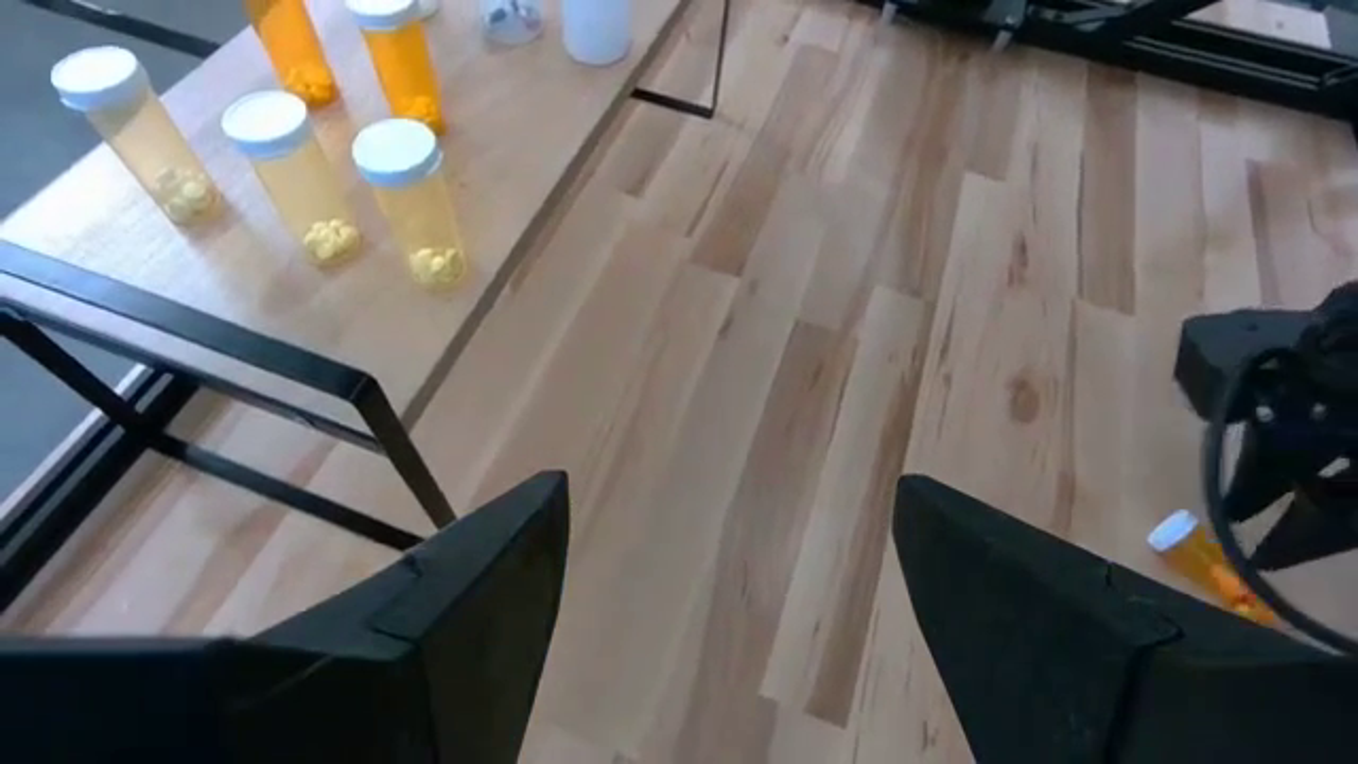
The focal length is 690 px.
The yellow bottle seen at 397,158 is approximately 2.3 centimeters in width.
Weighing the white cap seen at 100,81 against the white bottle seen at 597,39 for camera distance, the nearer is the white cap.
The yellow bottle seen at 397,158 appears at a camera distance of 21.7 centimeters.
